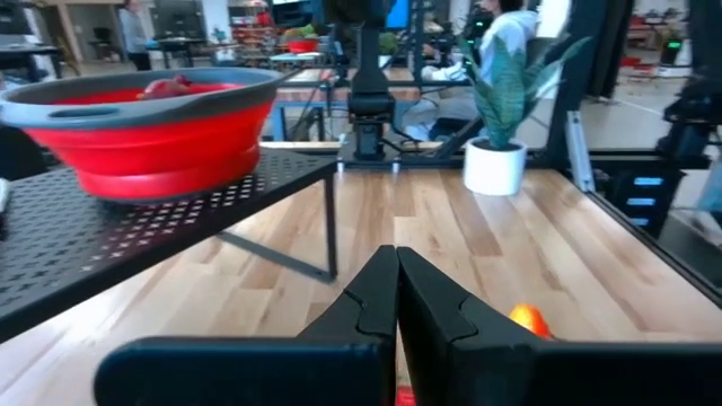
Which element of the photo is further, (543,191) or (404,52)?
(404,52)

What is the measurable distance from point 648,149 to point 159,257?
0.887 metres

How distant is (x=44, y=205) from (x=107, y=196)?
0.206 ft

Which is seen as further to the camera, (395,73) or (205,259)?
(395,73)

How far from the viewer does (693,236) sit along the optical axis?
2137mm

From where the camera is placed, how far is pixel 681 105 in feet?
2.209

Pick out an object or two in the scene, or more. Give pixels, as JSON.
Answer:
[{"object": "orange fruit", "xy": [528, 319]}]

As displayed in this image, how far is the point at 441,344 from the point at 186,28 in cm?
494.0

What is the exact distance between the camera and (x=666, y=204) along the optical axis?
0.723m

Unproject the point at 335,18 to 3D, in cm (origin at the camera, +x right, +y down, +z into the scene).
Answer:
(-2.9, -19.5, 37.9)

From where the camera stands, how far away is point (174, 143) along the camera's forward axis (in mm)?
230

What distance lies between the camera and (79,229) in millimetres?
239

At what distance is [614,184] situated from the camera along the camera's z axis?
71.5 centimetres

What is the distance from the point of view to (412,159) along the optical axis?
72.5cm

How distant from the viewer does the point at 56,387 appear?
0.941 feet

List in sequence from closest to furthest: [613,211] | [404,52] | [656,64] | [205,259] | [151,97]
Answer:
1. [151,97]
2. [205,259]
3. [613,211]
4. [404,52]
5. [656,64]

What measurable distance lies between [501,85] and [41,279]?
554 mm

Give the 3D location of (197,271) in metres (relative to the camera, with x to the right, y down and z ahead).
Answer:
(-0.194, 0.077, 0.426)
